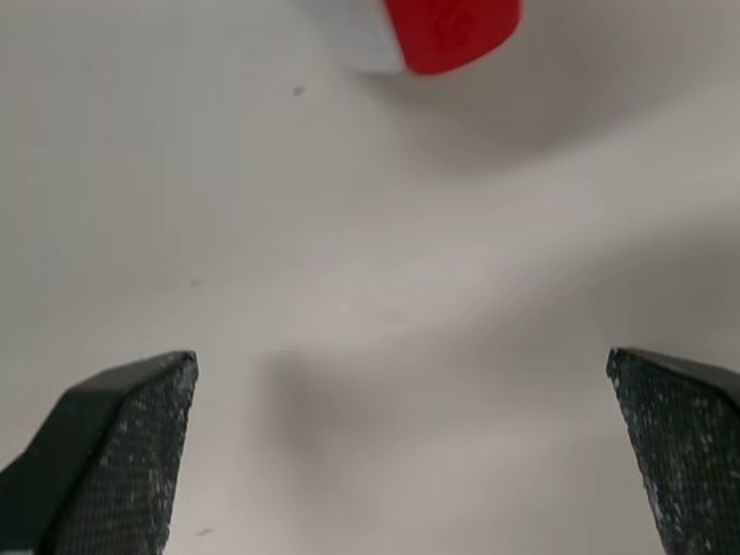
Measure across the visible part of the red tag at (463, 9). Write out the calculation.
True span ≈ 1.8 cm
Opposite edges: (389, 9), (520, 9)
Apparent span = 520 - 389 = 131 px
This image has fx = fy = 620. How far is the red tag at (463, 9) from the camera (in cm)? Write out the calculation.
Depth = focal length * true span / apparent span = 620 * 1.8 / 131 = 8.5 cm
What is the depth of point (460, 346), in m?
0.113
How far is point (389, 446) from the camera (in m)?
0.117
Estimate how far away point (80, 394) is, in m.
0.076
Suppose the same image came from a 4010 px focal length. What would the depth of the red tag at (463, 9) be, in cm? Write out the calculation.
Depth = focal length * true span / apparent span = 4010 * 1.8 / 131 = 55.1 cm
